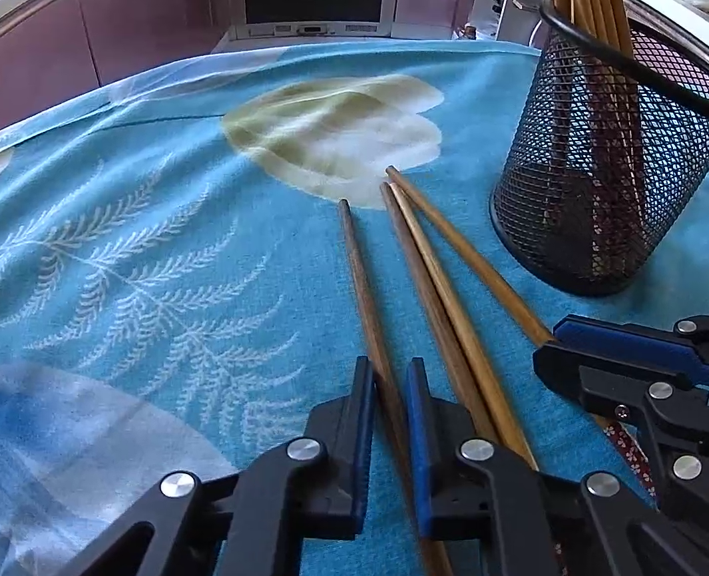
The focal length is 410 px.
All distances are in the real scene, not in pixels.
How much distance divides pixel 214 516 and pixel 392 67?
0.889 ft

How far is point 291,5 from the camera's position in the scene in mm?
1860

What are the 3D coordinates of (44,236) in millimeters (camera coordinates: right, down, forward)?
(-152, -23, 156)

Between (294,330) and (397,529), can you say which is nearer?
(397,529)

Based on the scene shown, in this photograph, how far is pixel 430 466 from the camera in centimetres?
7.8

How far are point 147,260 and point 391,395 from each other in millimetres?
111

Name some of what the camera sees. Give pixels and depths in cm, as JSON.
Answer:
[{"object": "turquoise tablecloth", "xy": [130, 264], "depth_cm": 15.2}, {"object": "darkest chopstick", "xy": [359, 278], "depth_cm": 15.3}]

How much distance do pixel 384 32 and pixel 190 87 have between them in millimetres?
2234

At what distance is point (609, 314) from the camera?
0.147 m

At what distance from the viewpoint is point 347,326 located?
0.143 m

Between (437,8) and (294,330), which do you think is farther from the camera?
(437,8)

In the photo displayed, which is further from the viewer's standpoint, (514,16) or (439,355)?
(514,16)

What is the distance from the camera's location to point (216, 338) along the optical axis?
0.451ft

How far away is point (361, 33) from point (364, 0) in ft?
0.687

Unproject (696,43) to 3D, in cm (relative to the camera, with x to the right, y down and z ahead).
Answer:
(58.4, -41.9, 42.0)

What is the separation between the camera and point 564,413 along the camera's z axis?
0.124 metres

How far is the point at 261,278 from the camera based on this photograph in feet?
0.501

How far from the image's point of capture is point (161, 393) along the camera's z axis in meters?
0.125
